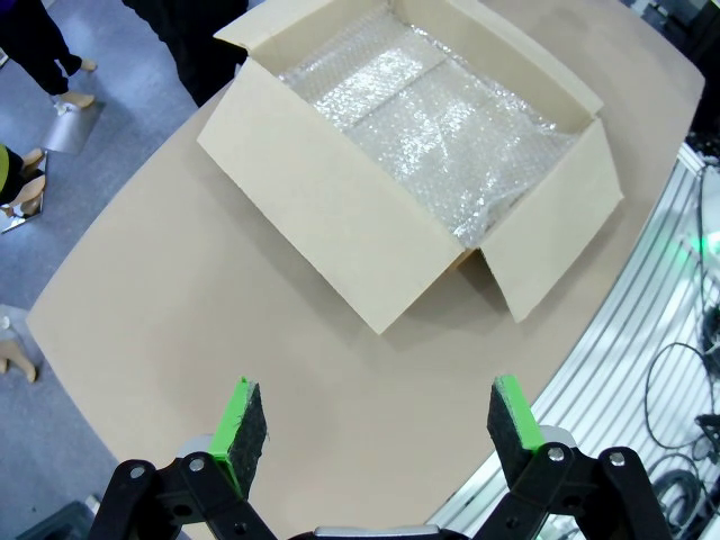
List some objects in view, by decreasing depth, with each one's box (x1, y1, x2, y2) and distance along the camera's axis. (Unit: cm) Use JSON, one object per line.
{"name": "clear bubble wrap", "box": [280, 4, 576, 249], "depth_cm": 50.1}
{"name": "open cardboard box", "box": [199, 0, 622, 333], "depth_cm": 41.6}

